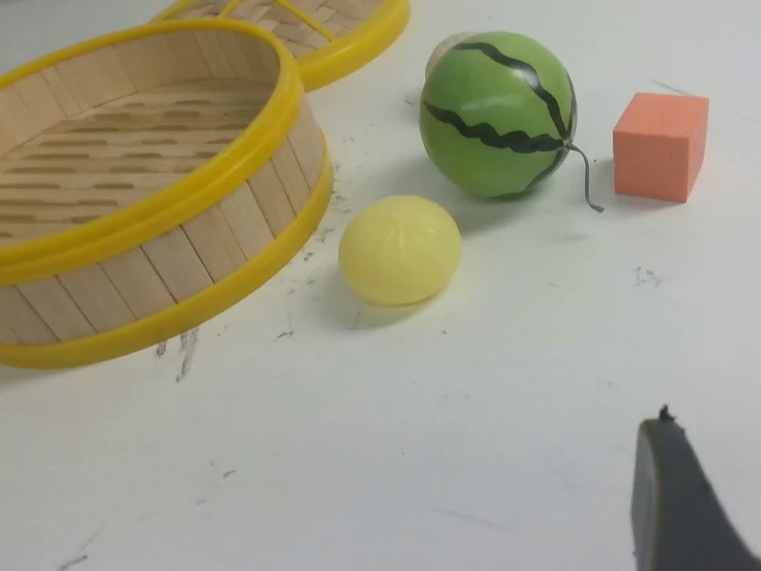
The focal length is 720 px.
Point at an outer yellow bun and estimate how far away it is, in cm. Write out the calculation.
Pixel: (399, 254)
Edges: (339, 250), (460, 250)
Size in the image = 460 − 339 = 121 px
Physical size ≈ 5.4 cm
Distance = focal length × physical size / size in the image = 720 × 5.4 / 121 = 32.1 cm
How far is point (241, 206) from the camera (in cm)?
33.4
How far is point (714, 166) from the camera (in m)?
0.363
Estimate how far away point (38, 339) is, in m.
0.334
